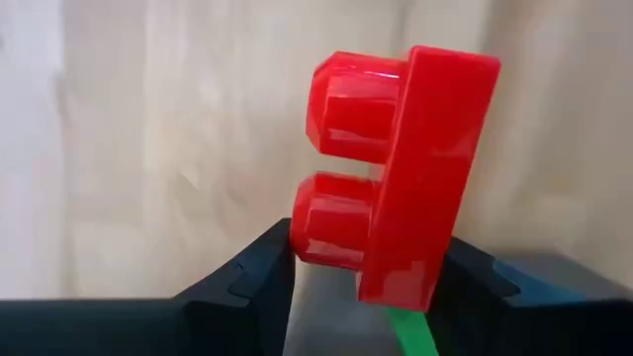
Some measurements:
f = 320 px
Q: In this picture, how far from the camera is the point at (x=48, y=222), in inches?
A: Around 8.3 in.
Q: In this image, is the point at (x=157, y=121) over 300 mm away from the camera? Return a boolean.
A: False
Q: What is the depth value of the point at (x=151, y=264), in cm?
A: Around 21.8 cm.
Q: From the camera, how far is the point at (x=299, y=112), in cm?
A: It's about 19.0 cm away.
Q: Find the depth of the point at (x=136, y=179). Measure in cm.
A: Roughly 20.3 cm.
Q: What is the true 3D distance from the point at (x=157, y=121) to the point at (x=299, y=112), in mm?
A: I'd say 86 mm.
